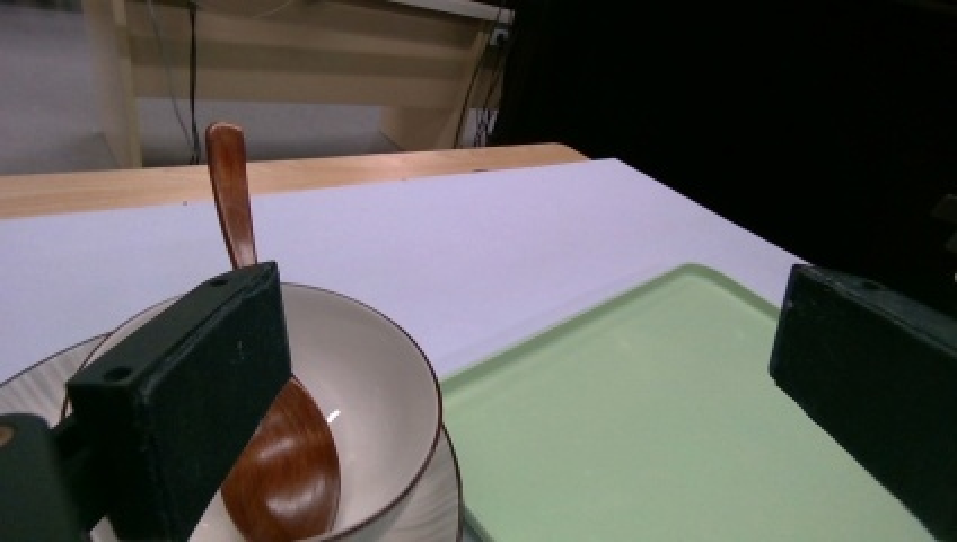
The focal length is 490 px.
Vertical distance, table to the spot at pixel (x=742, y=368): 0 millimetres
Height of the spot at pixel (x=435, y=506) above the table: 24 millimetres
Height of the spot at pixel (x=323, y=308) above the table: 66 millimetres
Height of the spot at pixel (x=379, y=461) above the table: 36 millimetres
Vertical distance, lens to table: 210 millimetres
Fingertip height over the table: 152 millimetres
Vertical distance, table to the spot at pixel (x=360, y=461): 29 millimetres
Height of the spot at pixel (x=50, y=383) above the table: 28 millimetres
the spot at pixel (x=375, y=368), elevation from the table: 53 millimetres
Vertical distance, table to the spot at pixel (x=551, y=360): 0 millimetres
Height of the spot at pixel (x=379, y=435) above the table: 37 millimetres
